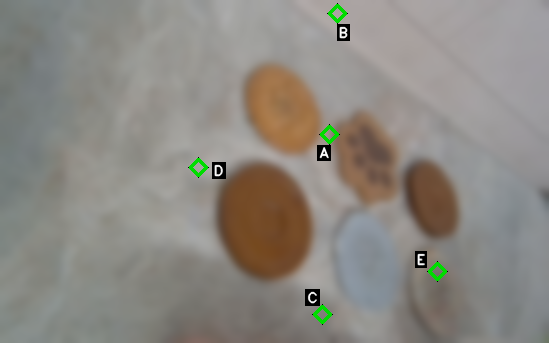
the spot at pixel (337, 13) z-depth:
54.1 cm
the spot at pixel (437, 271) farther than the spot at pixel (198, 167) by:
16.5 cm
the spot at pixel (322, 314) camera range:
37.9 cm
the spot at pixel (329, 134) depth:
46.7 cm
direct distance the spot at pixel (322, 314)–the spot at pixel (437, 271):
21.8 cm
